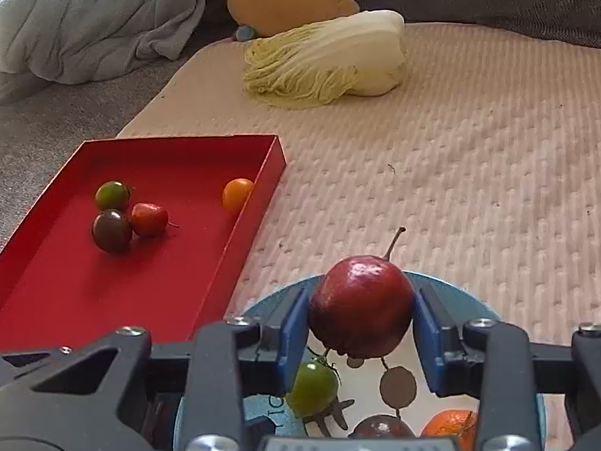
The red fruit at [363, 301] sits 13.0cm from the camera.
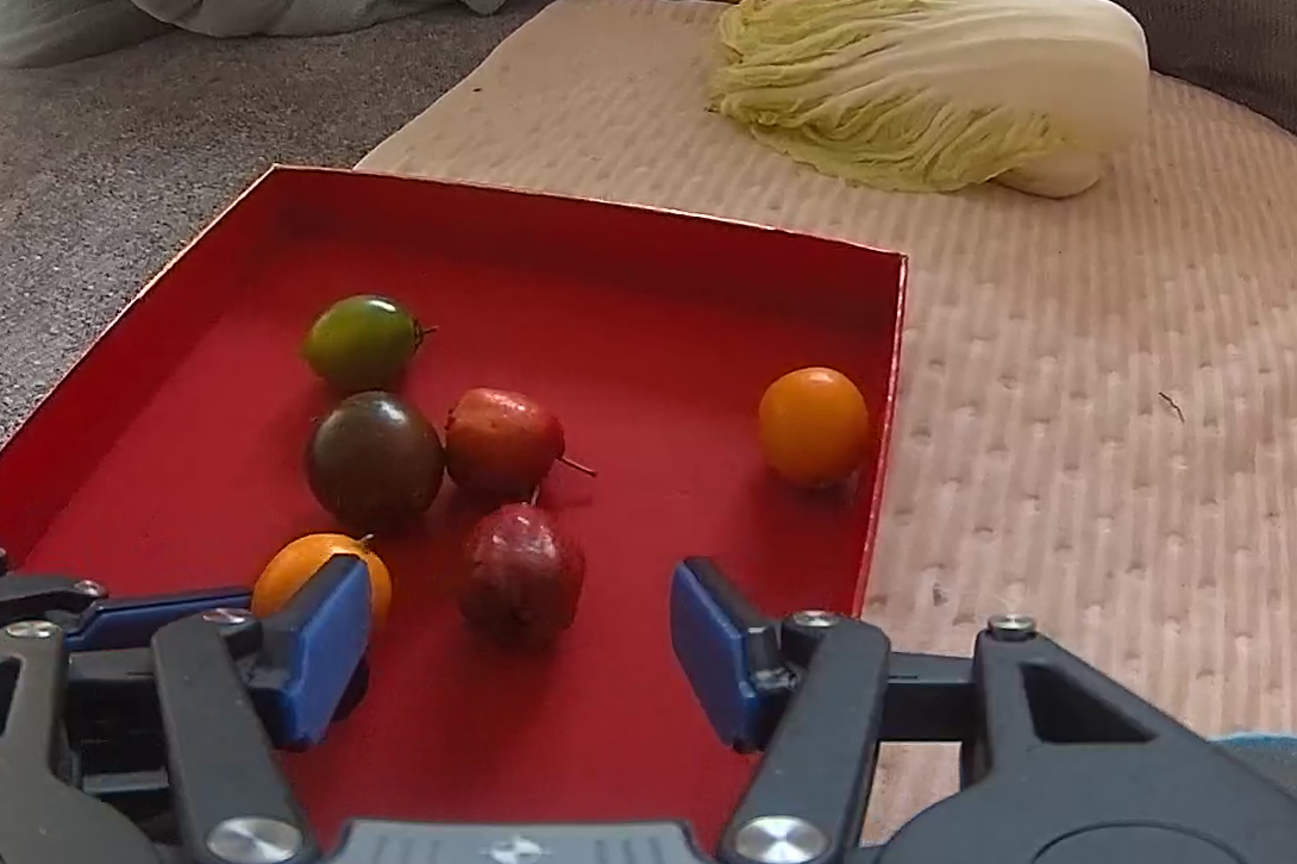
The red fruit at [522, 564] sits 20.4cm from the camera.
